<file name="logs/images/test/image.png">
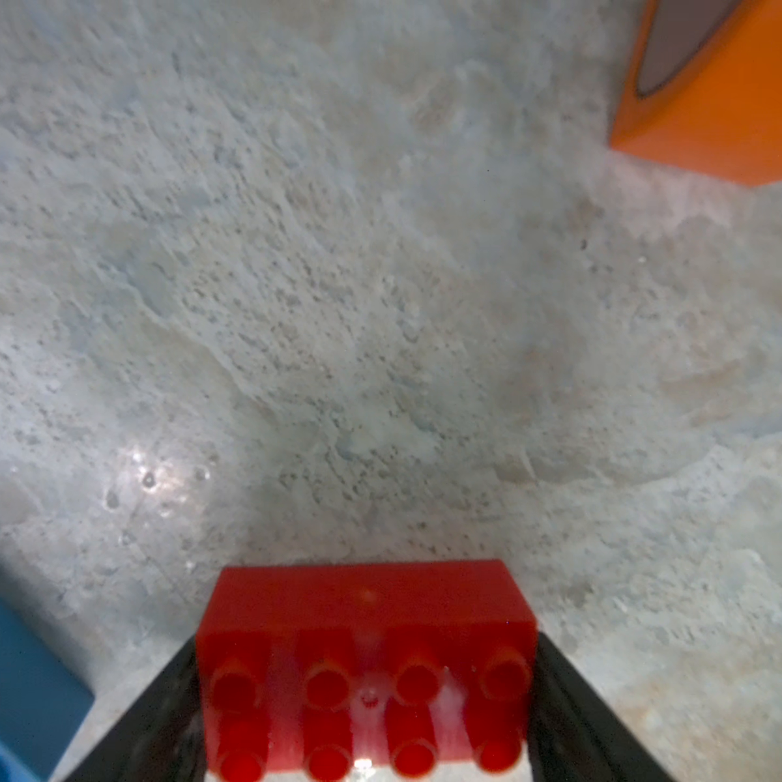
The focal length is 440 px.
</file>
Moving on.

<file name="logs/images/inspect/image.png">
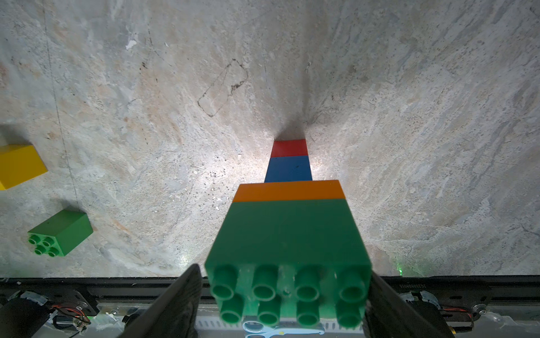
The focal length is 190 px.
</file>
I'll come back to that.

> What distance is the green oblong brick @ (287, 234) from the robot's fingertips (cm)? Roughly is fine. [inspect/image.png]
3 cm
